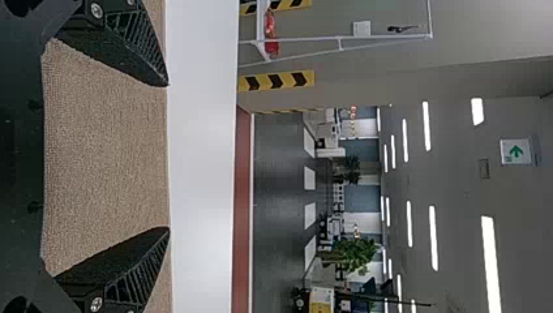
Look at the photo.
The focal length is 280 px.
Which sits in front relative to the camera, the point at [283, 108] or the point at [360, 171]?
Answer: point at [283, 108]
Taking 100 cm as the threshold, is the point at [488, 298] beyond it from the camera? Write 1 for yes and 0 for no.
Answer: 1
From the viewpoint of this shot, is the point at [282, 155] under 1000 cm away? Write 1 for yes and 0 for no.
Answer: 1
How far is the point at [488, 298] away from the point at [282, 155]? Report lengths in cm. Leave out the unit.
Answer: 331
